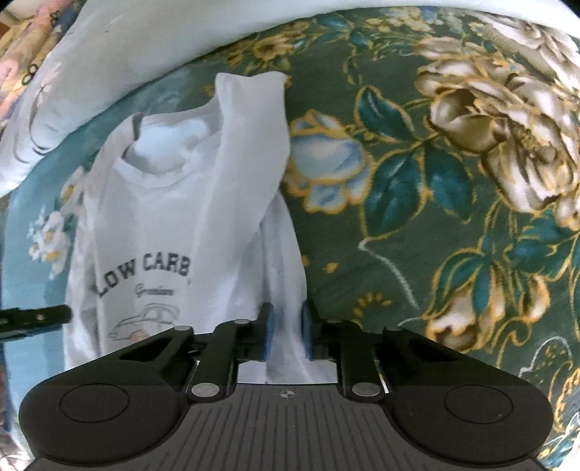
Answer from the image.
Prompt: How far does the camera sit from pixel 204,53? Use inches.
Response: 9.3 inches.

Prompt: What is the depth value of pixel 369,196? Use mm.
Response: 171 millimeters.

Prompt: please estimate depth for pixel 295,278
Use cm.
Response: 14.2 centimeters.

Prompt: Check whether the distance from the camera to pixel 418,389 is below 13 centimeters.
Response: Yes.

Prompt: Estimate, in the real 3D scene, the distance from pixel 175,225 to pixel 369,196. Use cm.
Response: 14.2 centimeters.

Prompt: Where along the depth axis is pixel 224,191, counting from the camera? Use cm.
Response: 14.9 centimeters.

